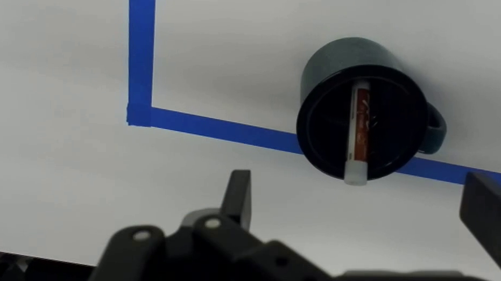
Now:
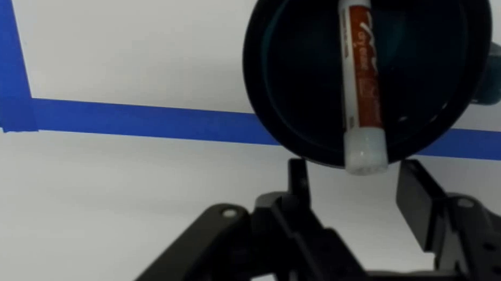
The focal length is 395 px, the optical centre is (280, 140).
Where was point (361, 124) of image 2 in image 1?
[355, 158]
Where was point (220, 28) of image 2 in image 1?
[277, 80]
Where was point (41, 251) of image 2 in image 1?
[132, 203]
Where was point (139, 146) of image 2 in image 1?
[212, 144]
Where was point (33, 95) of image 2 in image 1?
[152, 105]
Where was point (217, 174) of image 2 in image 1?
[259, 168]
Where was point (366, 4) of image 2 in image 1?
[367, 88]
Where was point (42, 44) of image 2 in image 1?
[166, 76]
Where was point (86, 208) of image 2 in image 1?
[169, 179]
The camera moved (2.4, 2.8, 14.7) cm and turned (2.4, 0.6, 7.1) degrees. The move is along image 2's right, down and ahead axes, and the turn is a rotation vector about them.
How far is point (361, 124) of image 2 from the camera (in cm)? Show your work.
In image 1: (355, 158)
Lens distortion: small
With the camera's turn undone = (355, 158) rotated by (-2.4, -0.6, -7.1) degrees = (354, 165)
Disparity in y = 165 − 124 = 41 px
Pixels from centre = 165 − 140 = 25 px
Depth = (focal length × move down − pixels from centre × move ahead) / disparity = (395 × 2.8 − 25 × 14.7) / 41 = (1106 − 367.5) / 41 = 738.5 / 41 = 18.0 cm
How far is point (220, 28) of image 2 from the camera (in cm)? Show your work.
In image 1: (277, 80)
Lens distortion: small
With the camera's turn undone = (277, 80) rotated by (-2.4, -0.6, -7.1) degrees = (267, 98)
Disparity in y = 98 − 28 = 70 px
Pixels from centre = 98 − 140 = -42 px
Depth = (focal length × move down − pixels from centre × move ahead) / disparity = (395 × 2.8 − (-42) × 14.7) / 70 = (1106 − (-617.4)) / 70 = 1723.4 / 70 = 24.6 cm
